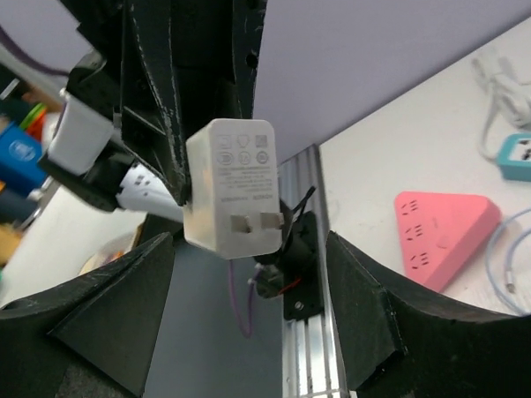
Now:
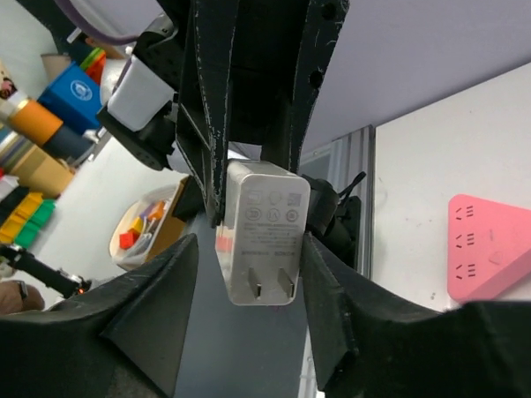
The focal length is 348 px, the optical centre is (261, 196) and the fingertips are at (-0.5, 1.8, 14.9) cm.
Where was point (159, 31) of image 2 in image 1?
[88, 65]
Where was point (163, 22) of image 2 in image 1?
[92, 57]
